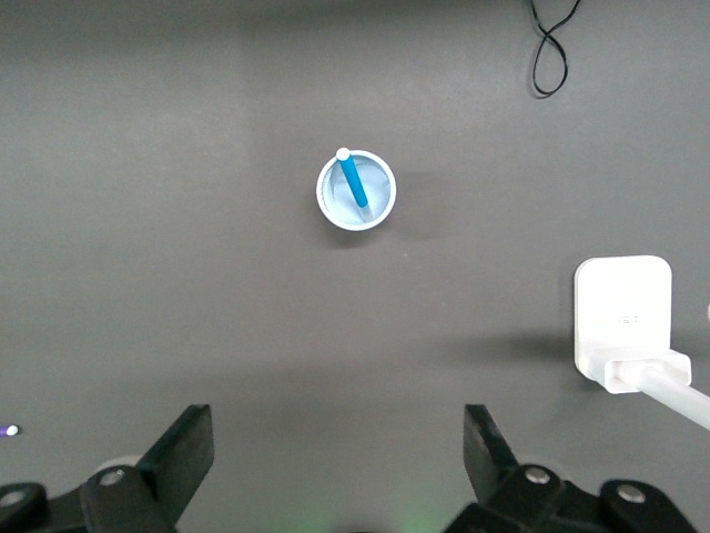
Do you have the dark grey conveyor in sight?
no
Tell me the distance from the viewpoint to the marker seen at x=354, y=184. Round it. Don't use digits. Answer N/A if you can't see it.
fifty-one centimetres
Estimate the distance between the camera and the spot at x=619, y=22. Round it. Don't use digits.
fifty-four centimetres
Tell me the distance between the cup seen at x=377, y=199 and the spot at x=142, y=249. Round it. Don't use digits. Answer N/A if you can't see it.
thirty-five centimetres
